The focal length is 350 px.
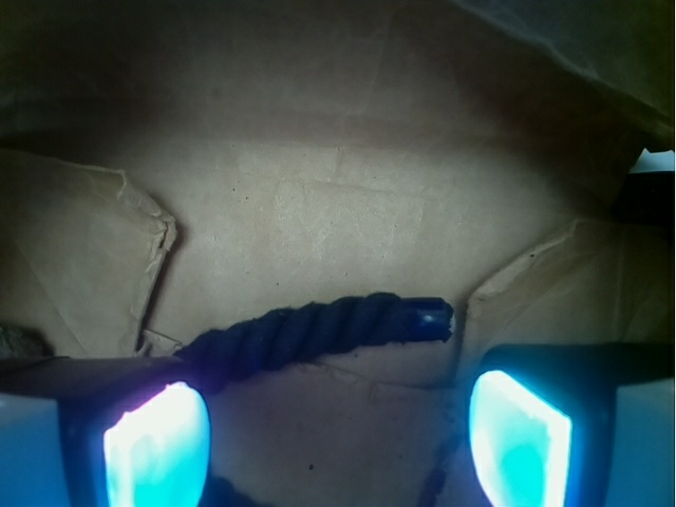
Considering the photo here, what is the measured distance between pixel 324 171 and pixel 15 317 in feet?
0.395

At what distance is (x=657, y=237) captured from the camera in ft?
0.324

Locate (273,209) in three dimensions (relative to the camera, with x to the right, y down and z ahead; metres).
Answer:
(-0.016, -0.016, 0.116)

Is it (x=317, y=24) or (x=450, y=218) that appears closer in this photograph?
(x=317, y=24)

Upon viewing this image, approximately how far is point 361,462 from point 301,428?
23 millimetres

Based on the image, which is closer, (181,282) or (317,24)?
(317,24)

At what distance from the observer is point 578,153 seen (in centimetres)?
10.3

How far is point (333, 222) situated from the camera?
4.55 inches

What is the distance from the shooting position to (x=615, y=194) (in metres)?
0.102

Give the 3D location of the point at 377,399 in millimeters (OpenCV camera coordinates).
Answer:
(18, 47, 113)

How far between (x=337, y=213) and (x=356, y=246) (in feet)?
0.041

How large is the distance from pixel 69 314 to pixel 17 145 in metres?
0.064

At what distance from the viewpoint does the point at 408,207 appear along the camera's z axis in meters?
0.114

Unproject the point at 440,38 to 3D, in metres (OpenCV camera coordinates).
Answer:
(0.031, -0.057, 0.087)

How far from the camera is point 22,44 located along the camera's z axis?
86 millimetres

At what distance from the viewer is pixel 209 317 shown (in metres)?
0.115

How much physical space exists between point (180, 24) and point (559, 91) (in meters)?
0.104

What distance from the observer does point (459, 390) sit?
11.3 cm

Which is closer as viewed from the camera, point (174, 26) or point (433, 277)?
point (174, 26)

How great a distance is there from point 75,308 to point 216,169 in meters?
0.067

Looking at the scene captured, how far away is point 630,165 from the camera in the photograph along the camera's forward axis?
0.097 m
